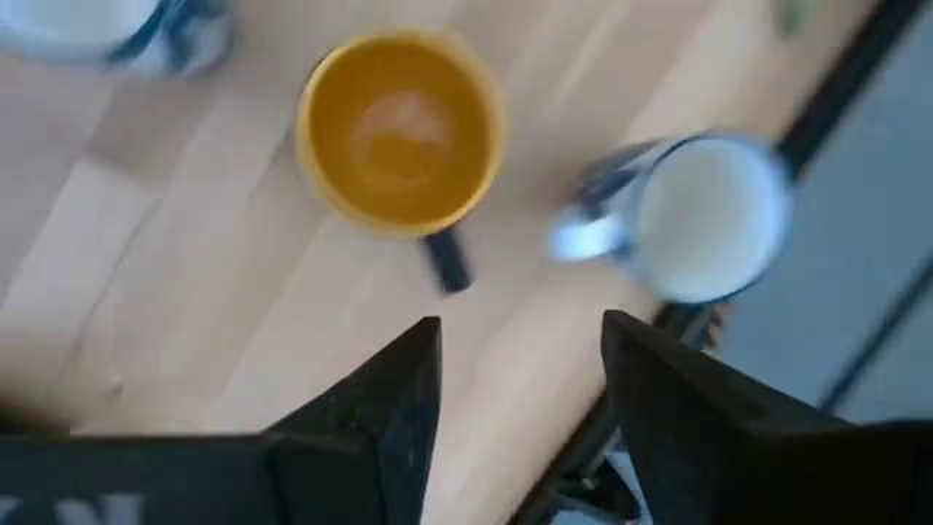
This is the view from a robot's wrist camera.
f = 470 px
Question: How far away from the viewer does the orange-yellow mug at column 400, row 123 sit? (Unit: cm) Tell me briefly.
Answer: The orange-yellow mug at column 400, row 123 lies at roughly 22.0 cm from the camera.

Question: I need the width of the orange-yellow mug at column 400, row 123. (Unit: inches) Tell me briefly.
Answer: The real width of the orange-yellow mug at column 400, row 123 is roughly 3.3 in.

